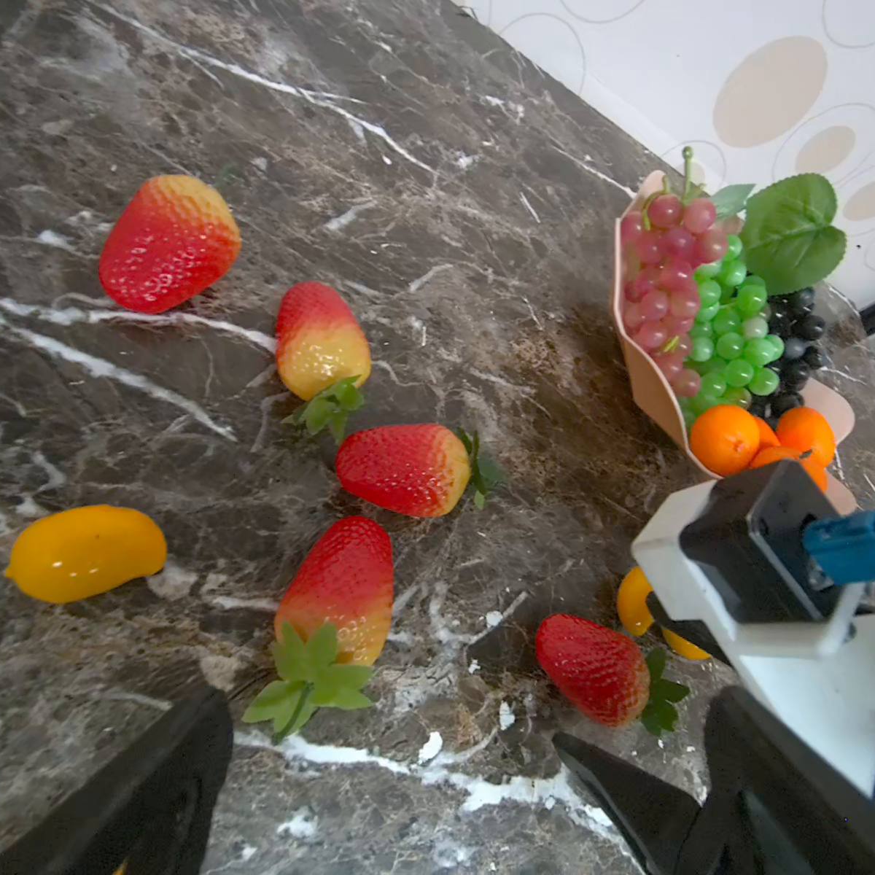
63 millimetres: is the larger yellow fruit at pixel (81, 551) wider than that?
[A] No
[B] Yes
A
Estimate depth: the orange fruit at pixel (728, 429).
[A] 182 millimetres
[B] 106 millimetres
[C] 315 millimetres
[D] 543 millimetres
C
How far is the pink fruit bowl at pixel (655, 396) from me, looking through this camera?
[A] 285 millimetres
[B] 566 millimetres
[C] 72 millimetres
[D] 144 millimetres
A
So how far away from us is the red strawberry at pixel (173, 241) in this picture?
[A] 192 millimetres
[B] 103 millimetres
A
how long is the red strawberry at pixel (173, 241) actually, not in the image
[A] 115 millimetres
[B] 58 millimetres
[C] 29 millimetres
B
